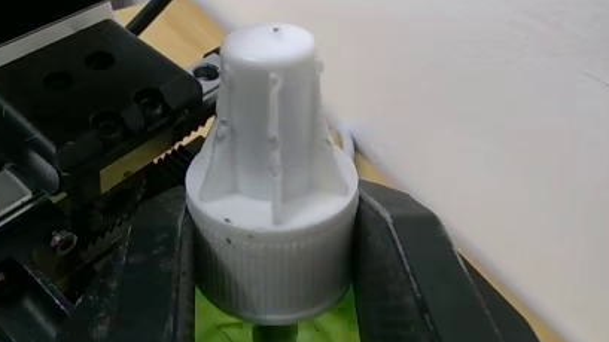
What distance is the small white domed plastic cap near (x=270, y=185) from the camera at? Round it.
Looks like 0.08m.
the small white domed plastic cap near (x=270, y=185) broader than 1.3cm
Yes.
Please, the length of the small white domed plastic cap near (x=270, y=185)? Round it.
Looks like 0.04m.
